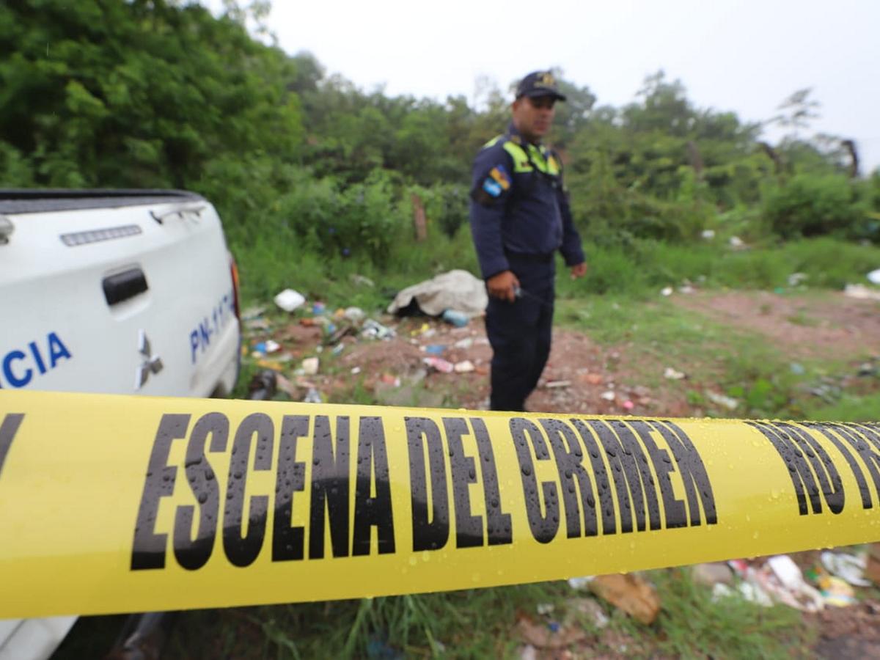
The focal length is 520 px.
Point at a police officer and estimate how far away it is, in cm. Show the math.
Pixel: (521, 240)
Edges: (515, 409), (529, 74)
Size in the image = sqrt((529 - 515)^2 + (409 - 74)^2) = 335 px
True size: about 130.4 cm
Distance from the camera = focal length * true size / size in the image = 520 * 130.4 / 335 = 202.4 cm
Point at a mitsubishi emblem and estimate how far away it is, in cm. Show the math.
Pixel: (146, 361)
Edges: (142, 386), (145, 333)
Size in the image = sqrt((145 - 142)^2 + (386 - 333)^2) = 53 px
True size: about 12.2 cm
Distance from the camera = focal length * true size / size in the image = 520 * 12.2 / 53 = 119.7 cm
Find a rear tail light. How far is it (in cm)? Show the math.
Pixel: (235, 285)
Edges: (232, 252), (238, 320)
Size in the image = sqrt((238 - 232)^2 + (320 - 252)^2) = 68 px
True size: about 22.6 cm
Distance from the camera = focal length * true size / size in the image = 520 * 22.6 / 68 = 172.8 cm
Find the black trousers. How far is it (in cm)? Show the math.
Pixel: (521, 334)
Edges: (505, 409), (535, 258)
Size in the image = sqrt((535 - 505)^2 + (409 - 258)^2) = 154 px
True size: about 61.5 cm
Distance from the camera = focal length * true size / size in the image = 520 * 61.5 / 154 = 207.7 cm
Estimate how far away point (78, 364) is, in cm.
102.5
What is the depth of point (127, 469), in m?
0.695
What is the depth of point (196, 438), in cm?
72.6
